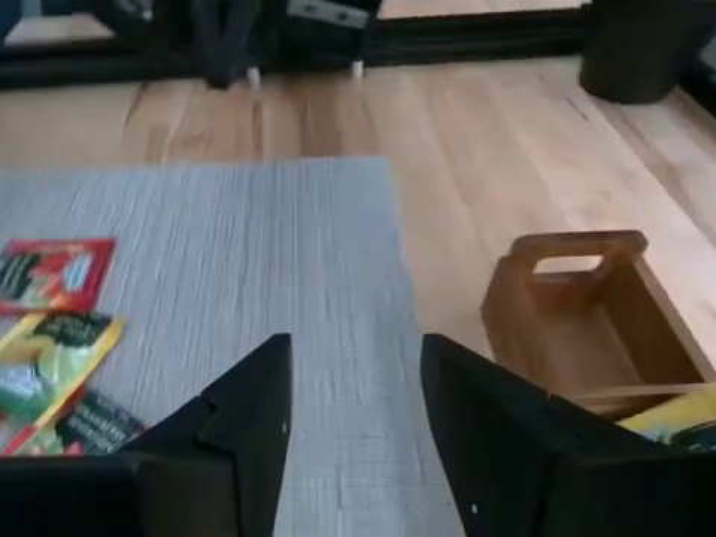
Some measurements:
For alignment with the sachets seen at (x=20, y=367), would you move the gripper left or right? Left
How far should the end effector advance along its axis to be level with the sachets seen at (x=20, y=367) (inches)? About 5.6in
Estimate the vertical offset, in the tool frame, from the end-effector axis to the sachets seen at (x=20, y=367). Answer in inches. 3.7in down
